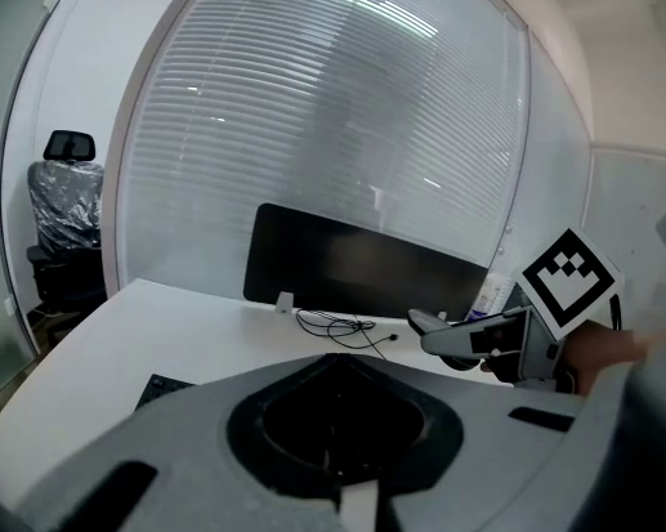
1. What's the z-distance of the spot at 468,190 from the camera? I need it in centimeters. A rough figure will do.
Approx. 54cm
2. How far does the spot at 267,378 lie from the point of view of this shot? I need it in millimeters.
Approx. 76mm
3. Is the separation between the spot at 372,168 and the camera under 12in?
No
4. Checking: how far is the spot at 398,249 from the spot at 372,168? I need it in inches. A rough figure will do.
Approx. 9in
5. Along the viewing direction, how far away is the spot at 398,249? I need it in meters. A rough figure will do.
Approx. 0.49m
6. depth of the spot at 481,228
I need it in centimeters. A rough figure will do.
Approx. 60cm
